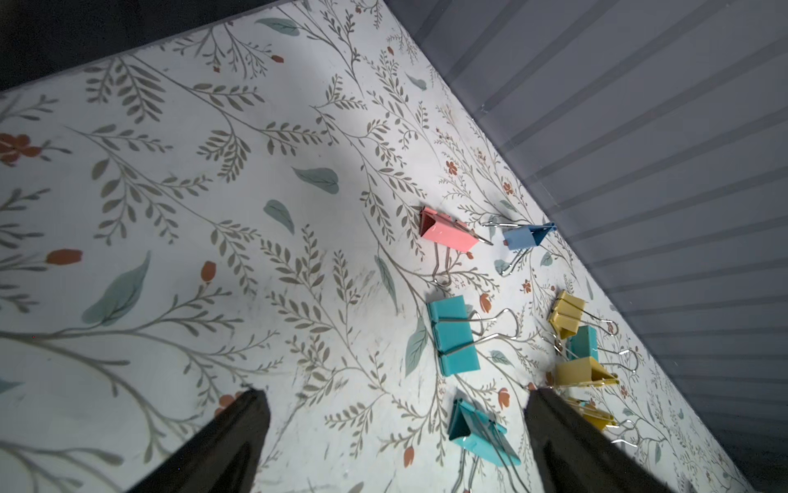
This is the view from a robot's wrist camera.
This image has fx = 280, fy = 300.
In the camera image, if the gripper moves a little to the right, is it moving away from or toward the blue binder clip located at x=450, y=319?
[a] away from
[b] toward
[b] toward
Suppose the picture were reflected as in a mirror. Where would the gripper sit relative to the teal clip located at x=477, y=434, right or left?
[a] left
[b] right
[b] right
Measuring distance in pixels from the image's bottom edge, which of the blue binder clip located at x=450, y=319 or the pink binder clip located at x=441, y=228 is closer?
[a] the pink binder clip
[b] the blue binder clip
[b] the blue binder clip
